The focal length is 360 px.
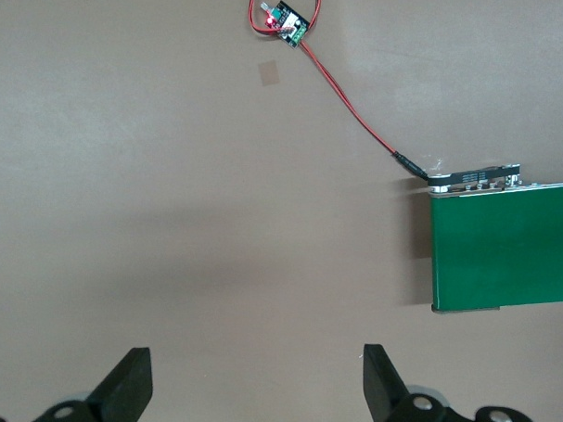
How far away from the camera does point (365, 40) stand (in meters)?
0.47

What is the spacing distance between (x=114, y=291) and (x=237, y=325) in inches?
7.81

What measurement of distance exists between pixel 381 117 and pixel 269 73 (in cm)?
16.1

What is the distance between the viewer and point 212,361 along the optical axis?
56.8cm

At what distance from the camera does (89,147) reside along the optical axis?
0.51 meters

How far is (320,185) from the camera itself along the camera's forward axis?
0.51 metres

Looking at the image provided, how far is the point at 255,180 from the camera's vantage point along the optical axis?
509mm

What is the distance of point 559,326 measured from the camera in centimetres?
52.7

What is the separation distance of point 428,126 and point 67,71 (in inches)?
19.60

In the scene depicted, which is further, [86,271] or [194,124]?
[86,271]

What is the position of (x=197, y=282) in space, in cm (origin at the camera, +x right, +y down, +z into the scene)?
(-12.8, 10.8, 54.3)

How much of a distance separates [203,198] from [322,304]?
23.7 cm

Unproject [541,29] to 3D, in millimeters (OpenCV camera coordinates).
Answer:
(326, -228, 453)

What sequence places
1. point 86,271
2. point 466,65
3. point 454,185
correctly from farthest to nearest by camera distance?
point 86,271 → point 466,65 → point 454,185

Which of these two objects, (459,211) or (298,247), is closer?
(459,211)

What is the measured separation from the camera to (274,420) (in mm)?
584

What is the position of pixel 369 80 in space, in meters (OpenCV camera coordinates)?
(0.116, -0.172, 0.475)

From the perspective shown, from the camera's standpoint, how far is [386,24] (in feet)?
1.51

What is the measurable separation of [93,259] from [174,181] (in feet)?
0.59

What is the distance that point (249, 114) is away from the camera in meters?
0.49

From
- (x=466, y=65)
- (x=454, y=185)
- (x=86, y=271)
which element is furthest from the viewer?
(x=86, y=271)

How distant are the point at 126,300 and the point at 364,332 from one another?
371mm

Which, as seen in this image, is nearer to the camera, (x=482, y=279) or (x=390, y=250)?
(x=482, y=279)
